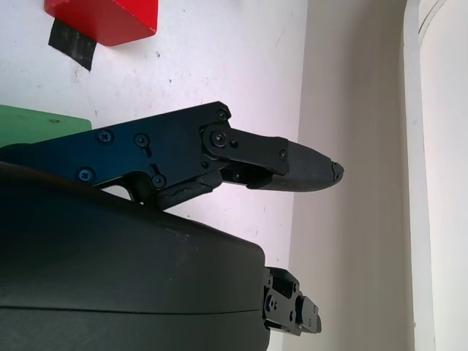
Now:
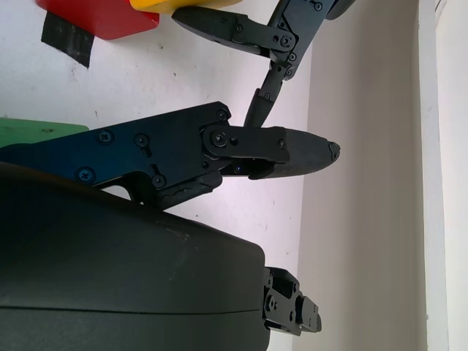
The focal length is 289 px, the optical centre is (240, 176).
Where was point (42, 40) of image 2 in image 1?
[49, 44]
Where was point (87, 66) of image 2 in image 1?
[89, 70]
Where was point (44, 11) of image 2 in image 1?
[52, 18]
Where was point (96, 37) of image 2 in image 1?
[98, 43]
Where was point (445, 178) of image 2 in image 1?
[431, 188]
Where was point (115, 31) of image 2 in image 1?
[115, 38]
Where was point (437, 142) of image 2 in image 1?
[422, 153]
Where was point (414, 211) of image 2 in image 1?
[402, 220]
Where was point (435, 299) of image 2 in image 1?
[422, 306]
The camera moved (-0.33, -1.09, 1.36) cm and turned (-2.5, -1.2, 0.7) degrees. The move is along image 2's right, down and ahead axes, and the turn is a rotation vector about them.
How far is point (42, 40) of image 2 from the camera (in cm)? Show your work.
Match in image 1: (49, 44)
Lens distortion: small
Without the rotation = (49, 44) rotated by (2.5, 1.2, -0.7) degrees = (52, 33)
Parallax in x = 52 − 42 = 10 px
Pixels from centre = 52 − 240 = -188 px
Depth = (focal length × move right − pixels from centre × move ahead) / parallax = (289 × (-0.33) − (-188) × 1.36) / 10 = (-95.37 − (-255.68)) / 10 = 160.31 / 10 = 16.0 cm
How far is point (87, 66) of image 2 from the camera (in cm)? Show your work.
Match in image 1: (89, 70)
Lens distortion: small
Without the rotation = (89, 70) rotated by (2.5, 1.2, -0.7) degrees = (93, 59)
Parallax in y = 59 − 66 = -7 px, too small to triangulate
Depth by eye ≈ 18.2 cm
